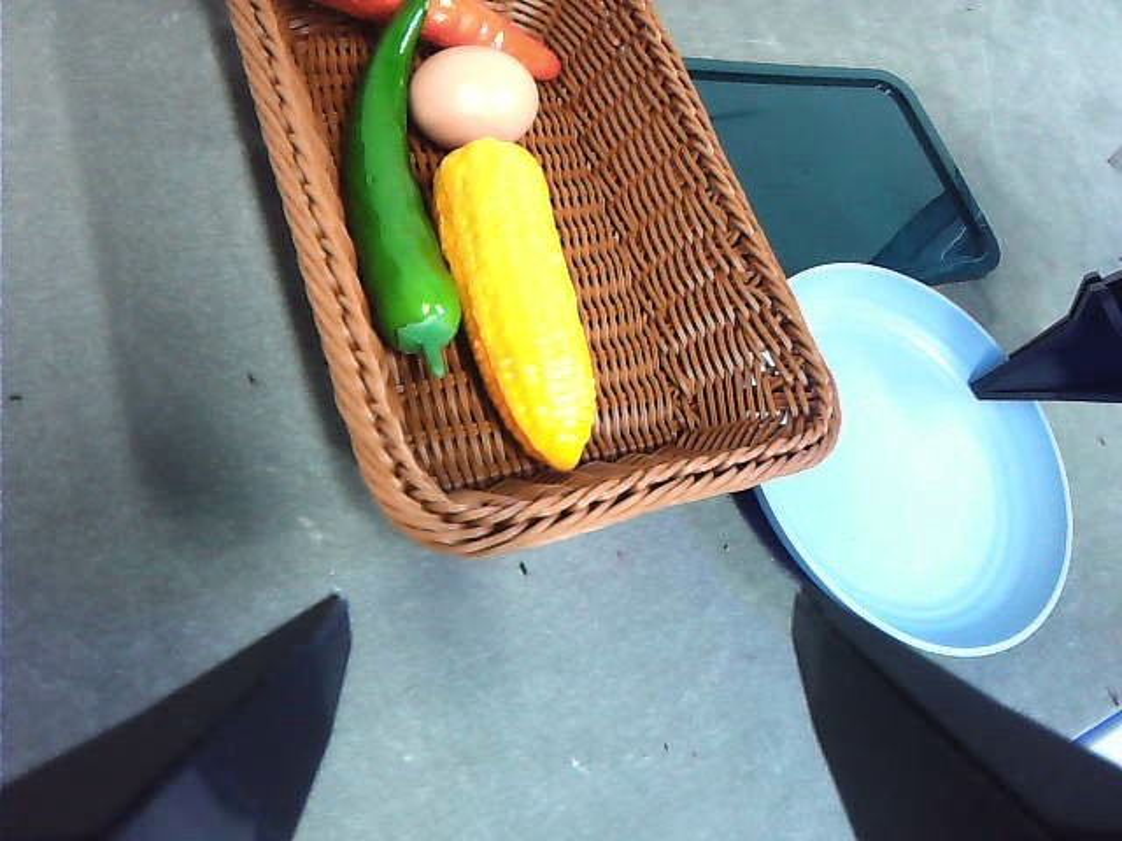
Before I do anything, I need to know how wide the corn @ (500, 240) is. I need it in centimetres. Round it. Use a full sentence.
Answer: To fit around the corn @ (500, 240), the fingers should spread 4 centimetres.
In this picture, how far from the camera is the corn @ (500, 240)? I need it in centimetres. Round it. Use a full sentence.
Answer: From the lens, the corn @ (500, 240) is about 30 centimetres away.
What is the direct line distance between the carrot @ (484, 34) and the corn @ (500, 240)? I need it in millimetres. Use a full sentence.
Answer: Measured point to point, the carrot @ (484, 34) and the corn @ (500, 240) are 128 millimetres apart.
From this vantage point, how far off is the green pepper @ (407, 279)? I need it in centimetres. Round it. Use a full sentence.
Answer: In this image, the depth of the green pepper @ (407, 279) is roughly 29 centimetres.
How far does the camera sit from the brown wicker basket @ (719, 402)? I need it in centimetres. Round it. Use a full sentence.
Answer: The brown wicker basket @ (719, 402) sits 36 centimetres from the camera.
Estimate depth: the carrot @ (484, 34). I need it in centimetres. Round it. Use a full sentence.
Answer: The camera is separated from the carrot @ (484, 34) by 37 centimetres.
